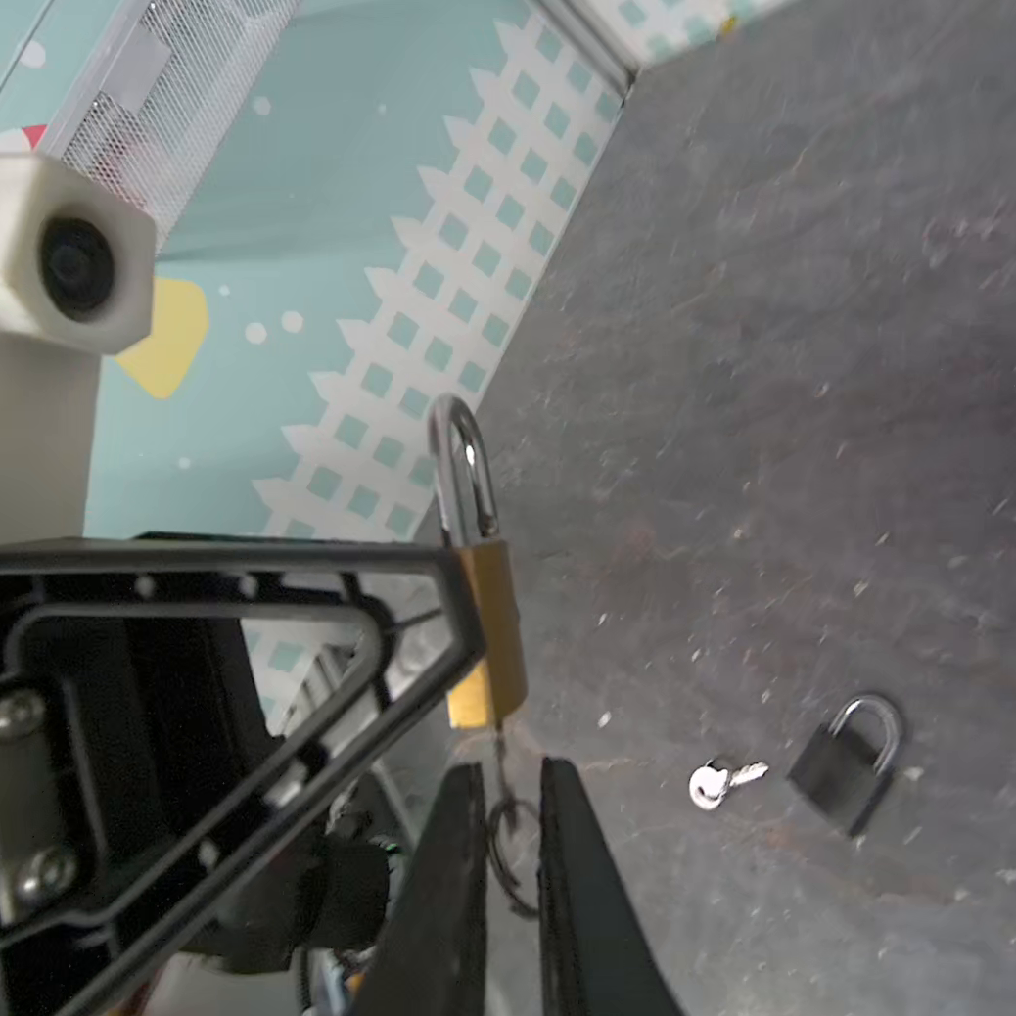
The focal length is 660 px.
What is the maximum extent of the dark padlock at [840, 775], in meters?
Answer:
About 0.053 meters.
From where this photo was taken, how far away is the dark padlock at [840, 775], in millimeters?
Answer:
Close to 276 millimeters.
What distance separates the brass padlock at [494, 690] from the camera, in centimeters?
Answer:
Approximately 9.8 centimeters.
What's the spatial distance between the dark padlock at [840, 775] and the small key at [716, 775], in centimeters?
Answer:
Around 6.7 centimeters.
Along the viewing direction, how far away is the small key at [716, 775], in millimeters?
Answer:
About 327 millimeters from the camera.
